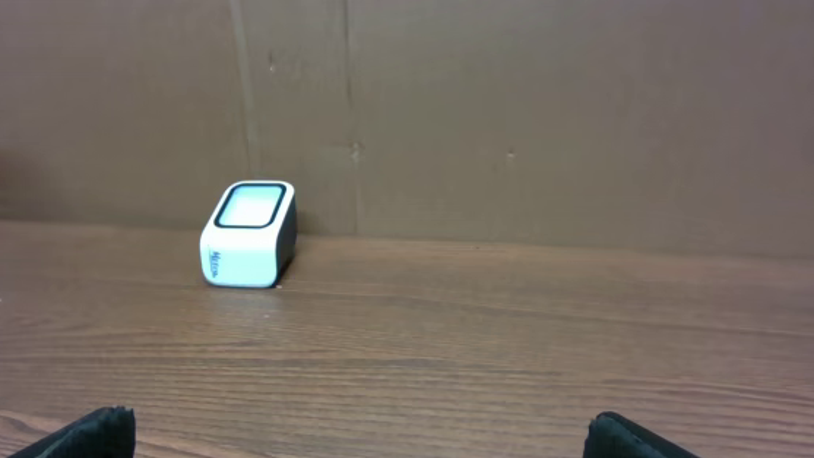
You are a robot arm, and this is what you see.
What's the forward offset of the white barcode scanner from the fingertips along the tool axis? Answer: The white barcode scanner is 41 centimetres ahead.
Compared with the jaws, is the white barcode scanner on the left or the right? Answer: My answer: left.
